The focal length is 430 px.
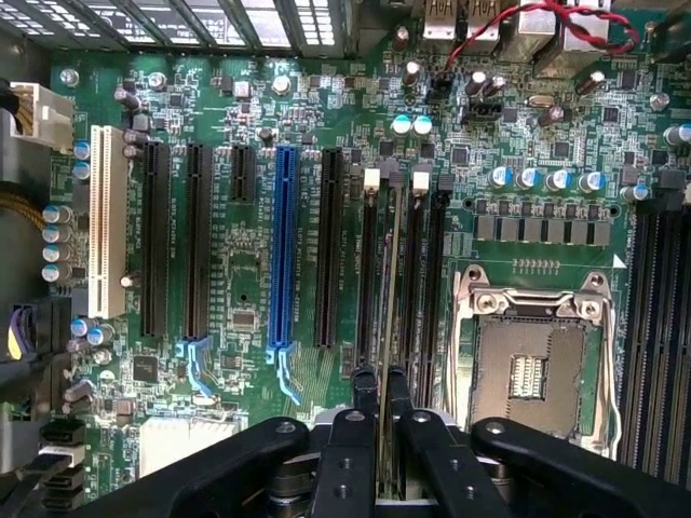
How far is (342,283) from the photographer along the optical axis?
0.199m

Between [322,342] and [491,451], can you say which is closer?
[491,451]

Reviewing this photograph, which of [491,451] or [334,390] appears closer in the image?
[491,451]

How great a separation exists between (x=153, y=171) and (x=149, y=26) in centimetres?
5.9

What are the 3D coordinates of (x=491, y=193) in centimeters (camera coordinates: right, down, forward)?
(6.7, -3.2, 19.4)

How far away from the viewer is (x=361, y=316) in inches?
7.78

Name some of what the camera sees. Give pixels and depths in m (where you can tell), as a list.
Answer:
- ram (383,324)
- processor socket (529,362): 0.197 m

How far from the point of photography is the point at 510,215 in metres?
0.194

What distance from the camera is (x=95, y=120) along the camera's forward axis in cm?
19.8

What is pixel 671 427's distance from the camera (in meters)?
0.195

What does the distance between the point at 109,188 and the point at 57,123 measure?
0.038m

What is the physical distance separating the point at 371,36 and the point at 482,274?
0.394ft

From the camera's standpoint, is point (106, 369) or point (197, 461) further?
point (106, 369)

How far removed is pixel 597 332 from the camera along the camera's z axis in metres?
0.196

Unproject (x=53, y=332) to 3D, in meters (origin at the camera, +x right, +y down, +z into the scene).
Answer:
(-0.132, 0.031, 0.191)

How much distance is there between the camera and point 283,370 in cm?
18.9

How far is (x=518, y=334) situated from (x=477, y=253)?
1.65 inches

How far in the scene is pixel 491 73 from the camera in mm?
191
